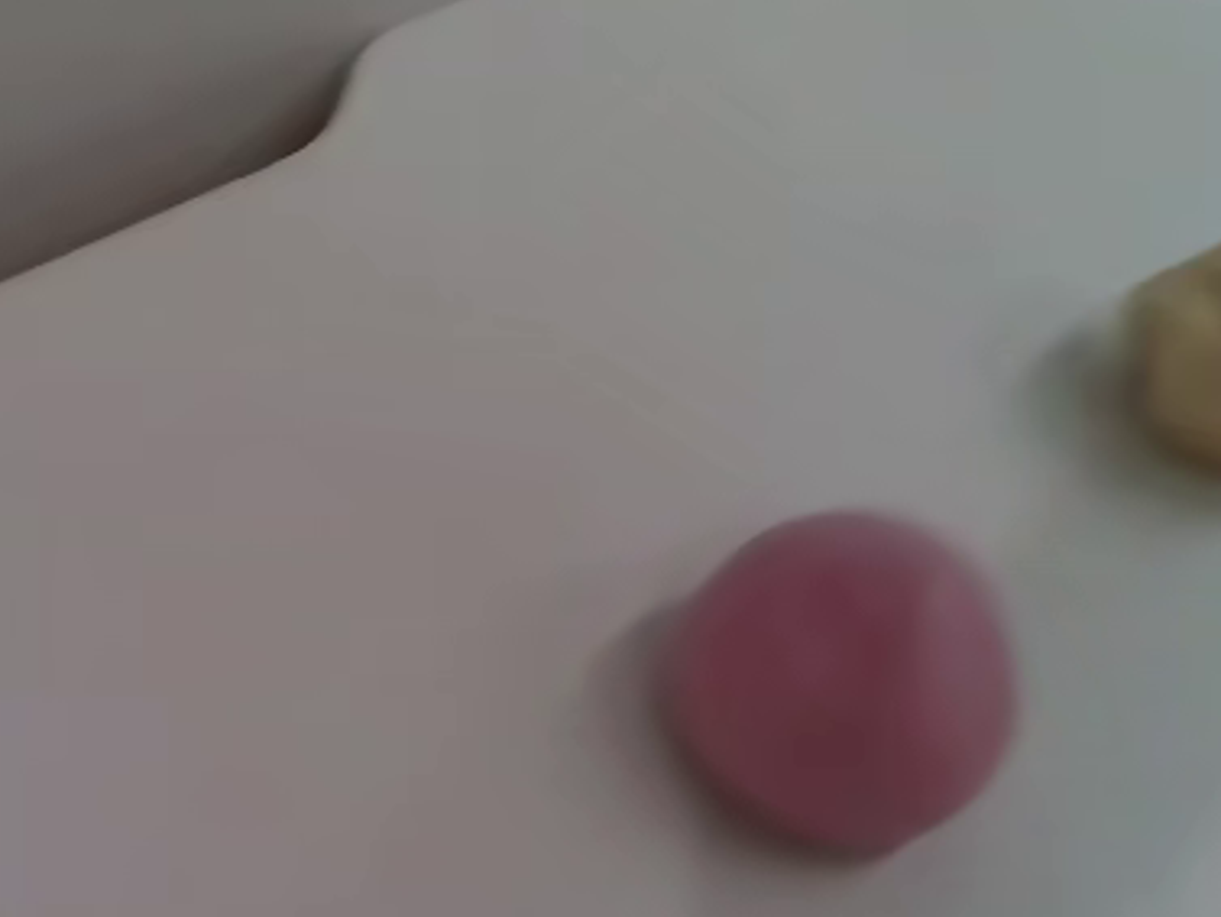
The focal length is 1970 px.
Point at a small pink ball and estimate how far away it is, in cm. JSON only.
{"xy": [837, 682], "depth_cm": 35.3}
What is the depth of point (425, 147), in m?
0.480
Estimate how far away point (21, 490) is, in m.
0.384
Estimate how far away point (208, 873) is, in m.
0.340
